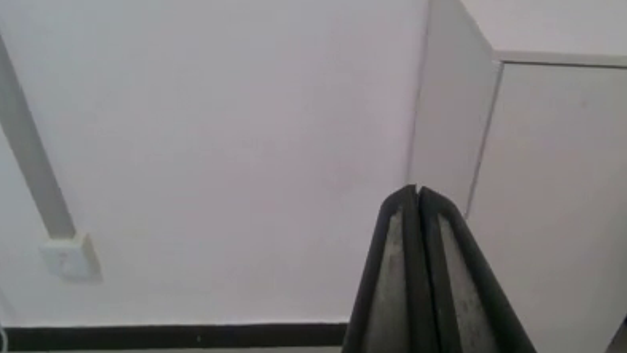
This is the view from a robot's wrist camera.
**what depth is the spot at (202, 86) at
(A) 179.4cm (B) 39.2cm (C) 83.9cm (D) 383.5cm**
(C) 83.9cm

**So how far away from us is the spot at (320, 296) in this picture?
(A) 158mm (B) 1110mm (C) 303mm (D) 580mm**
(B) 1110mm

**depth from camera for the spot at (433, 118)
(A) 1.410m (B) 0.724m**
(B) 0.724m

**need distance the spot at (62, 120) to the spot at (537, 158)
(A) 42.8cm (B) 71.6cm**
(B) 71.6cm

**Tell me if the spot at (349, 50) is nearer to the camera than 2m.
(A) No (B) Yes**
(B) Yes

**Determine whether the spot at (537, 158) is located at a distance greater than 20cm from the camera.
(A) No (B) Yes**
(B) Yes

